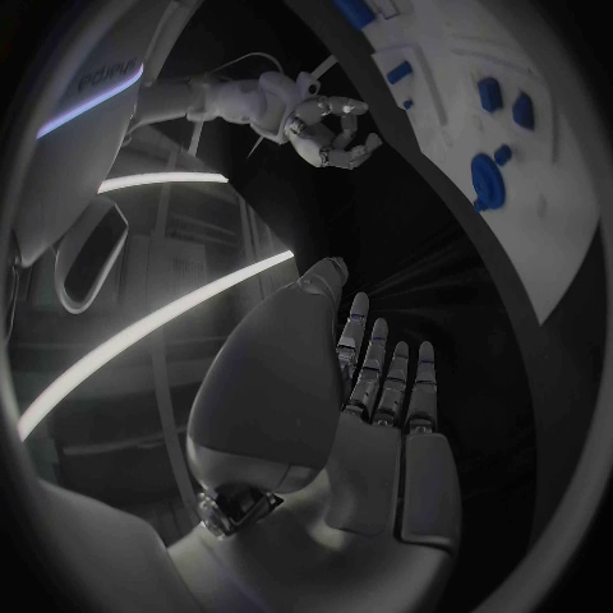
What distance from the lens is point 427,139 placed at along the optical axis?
232 mm

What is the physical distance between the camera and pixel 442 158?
0.22 m

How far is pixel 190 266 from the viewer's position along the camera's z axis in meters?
1.87

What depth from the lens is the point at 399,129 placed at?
1.130ft
